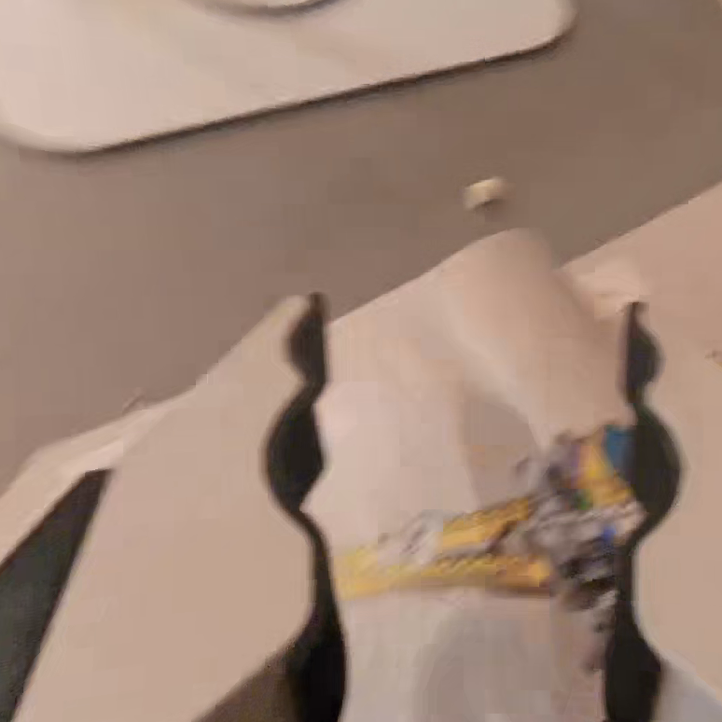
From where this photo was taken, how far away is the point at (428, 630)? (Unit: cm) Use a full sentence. The range from the camera to the point at (428, 630) is 19.1 centimeters.
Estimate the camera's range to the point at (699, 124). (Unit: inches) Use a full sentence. Along the camera's viewing axis, the point at (699, 124) is 11.6 inches out.
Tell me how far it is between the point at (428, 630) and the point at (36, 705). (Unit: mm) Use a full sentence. Taking depth into account, the point at (428, 630) and the point at (36, 705) are 134 millimeters apart.
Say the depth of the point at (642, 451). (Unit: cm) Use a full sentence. Seen from the camera, the point at (642, 451) lies at a depth of 10.3 centimeters.
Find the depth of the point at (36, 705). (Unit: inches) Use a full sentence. The range from the camera to the point at (36, 705) is 2.8 inches.
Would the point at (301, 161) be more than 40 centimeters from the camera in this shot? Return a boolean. false
